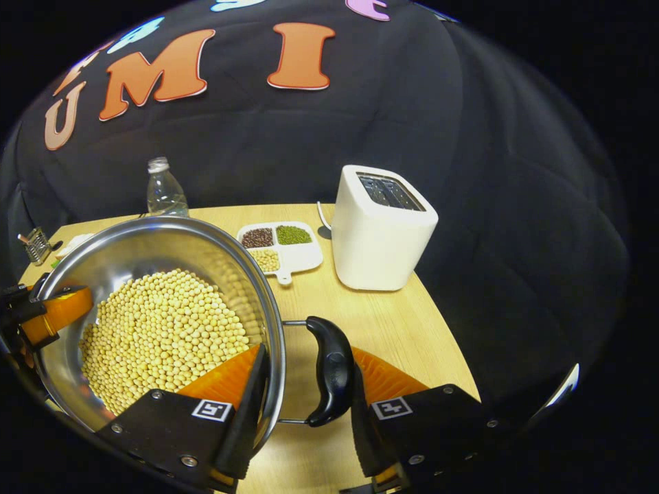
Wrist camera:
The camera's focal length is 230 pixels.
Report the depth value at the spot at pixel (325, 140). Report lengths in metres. 0.570 m
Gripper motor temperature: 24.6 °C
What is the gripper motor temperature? 24.6 °C
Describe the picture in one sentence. Gripper fingers are at a metal pot of pale yellow beans on a wooden table, with a white toaster, a divided tray of beans and a clear bottle behind it.
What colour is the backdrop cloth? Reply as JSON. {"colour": "black"}
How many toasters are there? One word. One
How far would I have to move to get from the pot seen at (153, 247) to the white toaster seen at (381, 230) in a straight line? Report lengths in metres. 0.266 m
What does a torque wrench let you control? How tightly a bolt is turned
